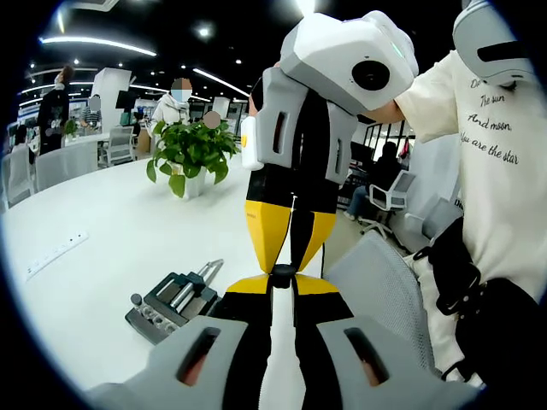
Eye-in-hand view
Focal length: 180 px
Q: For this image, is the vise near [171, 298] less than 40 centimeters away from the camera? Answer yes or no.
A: Yes.
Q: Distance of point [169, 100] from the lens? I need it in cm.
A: About 127.1 centimeters.
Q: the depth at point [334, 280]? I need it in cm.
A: About 35.1 centimeters.
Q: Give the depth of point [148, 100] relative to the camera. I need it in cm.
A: About 425.6 centimeters.
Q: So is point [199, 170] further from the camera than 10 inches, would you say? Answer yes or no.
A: Yes.
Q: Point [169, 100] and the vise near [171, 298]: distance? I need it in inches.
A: About 67.3 inches.
